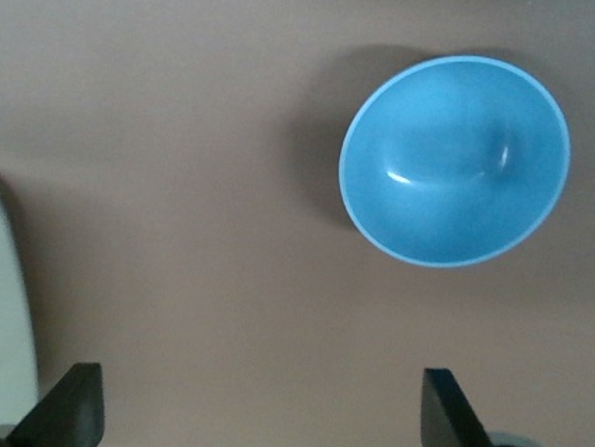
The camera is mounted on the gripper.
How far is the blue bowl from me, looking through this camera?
367 millimetres

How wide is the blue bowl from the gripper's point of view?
135 millimetres

